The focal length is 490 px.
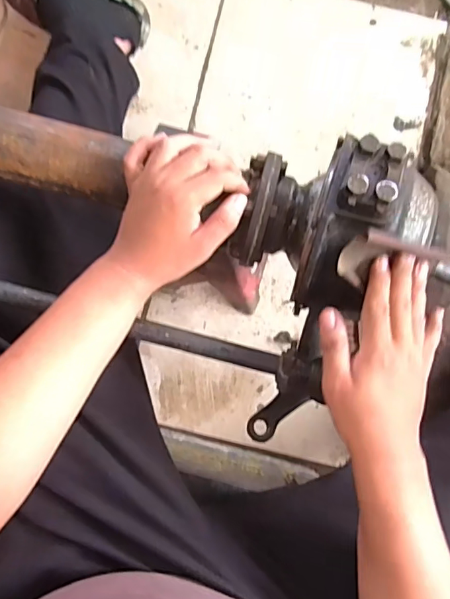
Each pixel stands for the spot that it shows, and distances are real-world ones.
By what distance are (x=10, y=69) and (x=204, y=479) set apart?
742mm

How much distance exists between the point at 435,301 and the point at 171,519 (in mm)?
546

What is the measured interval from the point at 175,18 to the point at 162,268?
60.8cm

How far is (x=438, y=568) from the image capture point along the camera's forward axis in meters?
0.409

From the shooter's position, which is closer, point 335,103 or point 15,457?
point 15,457

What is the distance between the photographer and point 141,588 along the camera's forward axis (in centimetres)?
37.9

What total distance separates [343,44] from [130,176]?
58.0cm

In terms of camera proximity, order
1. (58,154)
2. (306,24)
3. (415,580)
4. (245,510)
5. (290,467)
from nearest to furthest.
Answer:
(415,580) < (58,154) < (245,510) < (290,467) < (306,24)

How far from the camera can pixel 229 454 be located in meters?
0.756

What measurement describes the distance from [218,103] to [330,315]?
0.552 metres

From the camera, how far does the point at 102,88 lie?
71.3 centimetres

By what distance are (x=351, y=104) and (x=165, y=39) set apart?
343 millimetres

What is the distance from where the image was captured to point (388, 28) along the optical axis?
0.849 m

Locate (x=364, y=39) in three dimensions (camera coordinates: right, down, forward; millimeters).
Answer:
(244, -455, 850)

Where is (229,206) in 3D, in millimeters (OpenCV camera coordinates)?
(5, -87, 457)

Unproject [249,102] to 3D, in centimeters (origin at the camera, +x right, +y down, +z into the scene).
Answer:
(4.3, -34.3, 85.1)

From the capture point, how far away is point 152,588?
0.381m

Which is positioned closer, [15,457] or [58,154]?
[15,457]

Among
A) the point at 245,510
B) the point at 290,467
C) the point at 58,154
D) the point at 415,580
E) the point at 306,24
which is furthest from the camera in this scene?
the point at 306,24

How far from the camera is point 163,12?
2.787 feet

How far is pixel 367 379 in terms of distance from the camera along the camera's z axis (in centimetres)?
41.8

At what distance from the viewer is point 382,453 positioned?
414 mm

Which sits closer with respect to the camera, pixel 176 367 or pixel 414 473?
pixel 414 473
